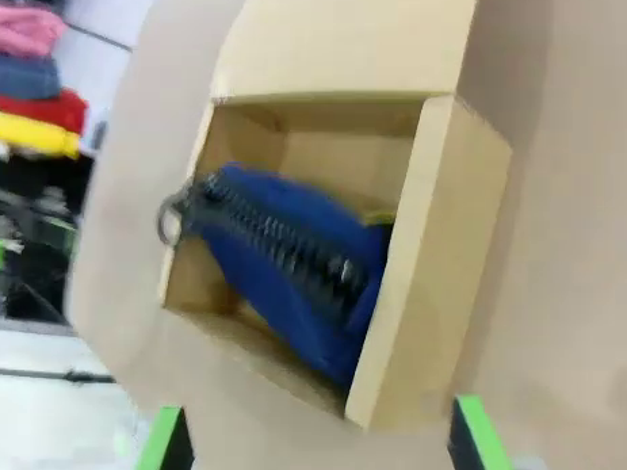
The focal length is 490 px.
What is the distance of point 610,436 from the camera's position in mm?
223

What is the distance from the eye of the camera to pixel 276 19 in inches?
14.52

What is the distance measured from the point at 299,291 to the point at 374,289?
39 millimetres

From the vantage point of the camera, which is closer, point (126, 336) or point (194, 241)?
point (194, 241)

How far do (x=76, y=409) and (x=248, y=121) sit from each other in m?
0.887

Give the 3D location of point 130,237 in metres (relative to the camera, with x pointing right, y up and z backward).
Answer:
(-0.256, -0.001, -0.659)

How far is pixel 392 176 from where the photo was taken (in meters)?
0.368

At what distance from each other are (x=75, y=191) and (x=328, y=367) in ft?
5.698

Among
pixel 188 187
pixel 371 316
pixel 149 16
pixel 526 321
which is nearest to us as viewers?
pixel 371 316

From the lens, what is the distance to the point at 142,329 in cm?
59.3

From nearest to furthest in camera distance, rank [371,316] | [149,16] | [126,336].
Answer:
[371,316], [126,336], [149,16]

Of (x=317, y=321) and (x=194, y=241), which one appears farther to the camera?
(x=194, y=241)

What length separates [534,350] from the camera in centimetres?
26.8

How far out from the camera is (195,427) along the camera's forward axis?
48.2 cm

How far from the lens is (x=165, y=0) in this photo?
762mm

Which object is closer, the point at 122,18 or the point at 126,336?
the point at 126,336

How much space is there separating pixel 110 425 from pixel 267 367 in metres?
0.907

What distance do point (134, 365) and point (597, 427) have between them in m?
0.542

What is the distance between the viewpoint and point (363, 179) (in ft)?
1.271

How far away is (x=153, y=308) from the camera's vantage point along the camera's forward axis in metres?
0.582

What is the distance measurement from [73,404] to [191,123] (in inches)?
29.97

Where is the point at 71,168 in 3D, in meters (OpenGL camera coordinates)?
(-0.905, 0.261, -1.682)

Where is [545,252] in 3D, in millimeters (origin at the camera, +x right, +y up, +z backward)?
(140, -9, -276)
